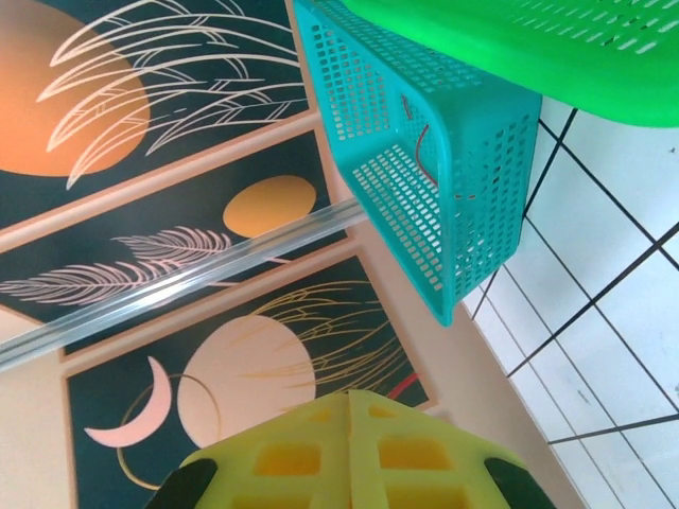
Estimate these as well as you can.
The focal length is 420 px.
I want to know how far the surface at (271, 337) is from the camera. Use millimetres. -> 790 mm.
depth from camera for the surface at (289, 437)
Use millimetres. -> Around 71 mm.
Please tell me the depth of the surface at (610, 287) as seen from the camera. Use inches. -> The depth is 12.9 in.
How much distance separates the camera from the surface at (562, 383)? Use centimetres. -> Somewhere near 46.5 cm.
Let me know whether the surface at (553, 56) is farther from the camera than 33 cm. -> No
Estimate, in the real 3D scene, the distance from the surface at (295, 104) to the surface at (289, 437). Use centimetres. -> 60.8 cm
